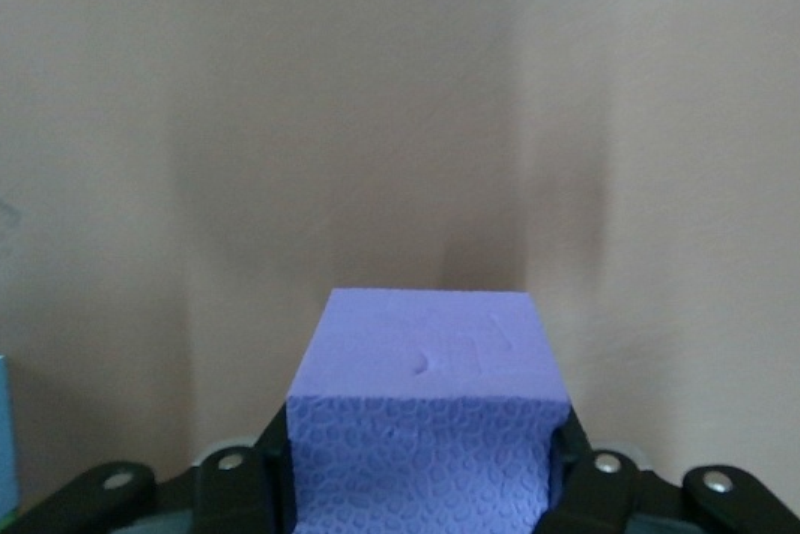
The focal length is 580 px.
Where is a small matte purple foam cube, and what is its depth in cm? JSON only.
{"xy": [427, 401], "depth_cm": 12.4}
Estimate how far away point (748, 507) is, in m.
0.099
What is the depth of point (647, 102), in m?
0.189
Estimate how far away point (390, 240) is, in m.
0.200
